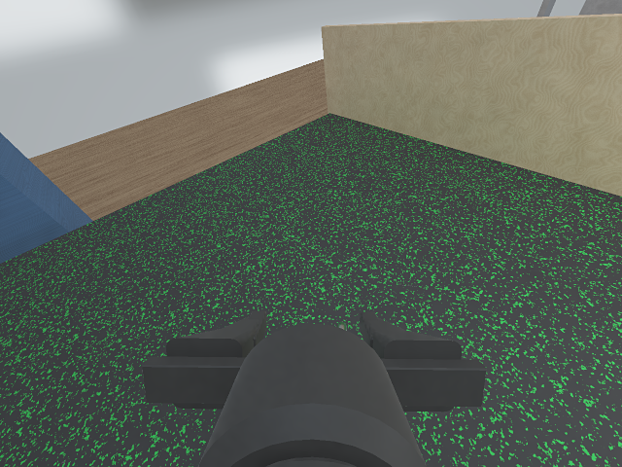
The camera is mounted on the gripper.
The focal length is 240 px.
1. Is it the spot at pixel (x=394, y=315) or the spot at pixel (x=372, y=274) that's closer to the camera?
the spot at pixel (x=394, y=315)
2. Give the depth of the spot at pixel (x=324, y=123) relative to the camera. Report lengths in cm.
approx. 87.5 cm
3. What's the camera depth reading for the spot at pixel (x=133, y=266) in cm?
approx. 49.2 cm
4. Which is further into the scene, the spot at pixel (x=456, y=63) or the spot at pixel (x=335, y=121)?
the spot at pixel (x=335, y=121)
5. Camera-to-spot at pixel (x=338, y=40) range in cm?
approx. 73.8 cm
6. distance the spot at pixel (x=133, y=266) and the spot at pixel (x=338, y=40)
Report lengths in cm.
approx. 83.2 cm
